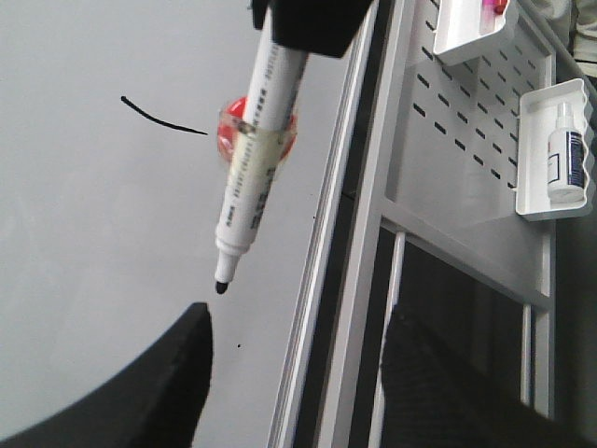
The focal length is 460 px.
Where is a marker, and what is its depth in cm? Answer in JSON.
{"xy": [278, 69], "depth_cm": 12.9}
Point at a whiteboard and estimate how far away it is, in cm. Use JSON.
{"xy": [110, 195], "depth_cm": 27.1}
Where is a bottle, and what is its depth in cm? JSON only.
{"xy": [564, 149], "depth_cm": 59.7}
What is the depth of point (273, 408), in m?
0.321
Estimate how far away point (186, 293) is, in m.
0.292
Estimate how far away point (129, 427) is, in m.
0.064
